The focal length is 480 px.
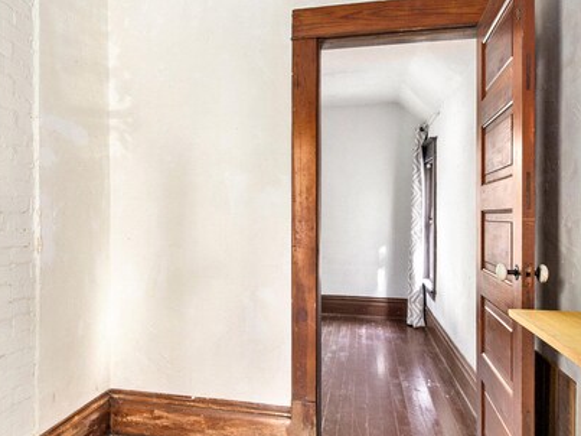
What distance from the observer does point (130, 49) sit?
102 inches

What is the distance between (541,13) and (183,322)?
7.00 feet

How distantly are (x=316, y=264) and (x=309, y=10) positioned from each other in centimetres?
125

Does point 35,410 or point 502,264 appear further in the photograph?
point 35,410

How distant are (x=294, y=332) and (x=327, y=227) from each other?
3559 millimetres

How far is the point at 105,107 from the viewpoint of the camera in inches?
101

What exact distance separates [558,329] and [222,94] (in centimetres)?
183

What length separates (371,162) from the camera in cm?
588

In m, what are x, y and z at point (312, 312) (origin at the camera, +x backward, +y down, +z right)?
(-2.41, 0.47, 0.10)

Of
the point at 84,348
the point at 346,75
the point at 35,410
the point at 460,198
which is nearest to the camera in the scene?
the point at 35,410

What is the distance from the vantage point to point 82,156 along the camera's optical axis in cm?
236

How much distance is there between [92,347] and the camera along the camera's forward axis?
2432 millimetres

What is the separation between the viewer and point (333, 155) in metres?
5.95

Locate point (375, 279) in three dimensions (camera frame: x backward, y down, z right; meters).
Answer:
(-5.79, 0.72, 0.98)

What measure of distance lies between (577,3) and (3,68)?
82.8 inches

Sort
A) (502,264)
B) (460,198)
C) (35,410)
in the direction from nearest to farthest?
1. (502,264)
2. (35,410)
3. (460,198)

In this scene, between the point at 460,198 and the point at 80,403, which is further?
the point at 460,198

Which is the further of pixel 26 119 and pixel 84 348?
pixel 84 348

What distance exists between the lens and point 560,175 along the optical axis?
189 cm

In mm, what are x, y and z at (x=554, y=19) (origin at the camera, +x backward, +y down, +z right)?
(-1936, -736, 972)

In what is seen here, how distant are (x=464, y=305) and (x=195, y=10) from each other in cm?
264

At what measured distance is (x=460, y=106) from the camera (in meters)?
3.72

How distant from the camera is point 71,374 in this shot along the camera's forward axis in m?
2.25
